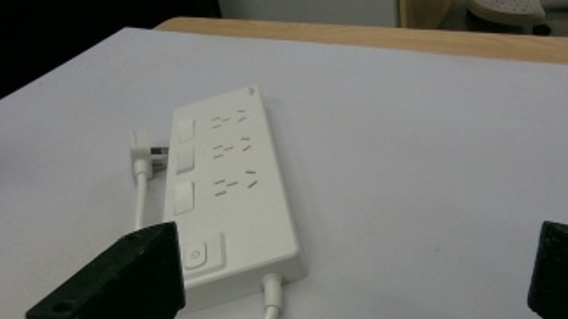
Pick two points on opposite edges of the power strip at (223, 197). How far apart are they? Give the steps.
Physical size ≈ 8.6 cm
Endpoints: (163, 213), (283, 182)
Size in pixels = √((283 - 163)² + (213 - 182)²) = 124 px
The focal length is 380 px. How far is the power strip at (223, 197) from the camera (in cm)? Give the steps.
Depth = focal length · physical size / size in pixels = 380 · 8.6 / 124 = 26.4 cm
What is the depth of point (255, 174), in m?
0.27
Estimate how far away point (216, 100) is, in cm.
35.7
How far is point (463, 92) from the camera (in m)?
0.34
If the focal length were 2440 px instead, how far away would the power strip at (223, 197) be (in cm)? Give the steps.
Depth = focal length · physical size / size in pixels = 2440 · 8.6 / 124 = 169.2 cm
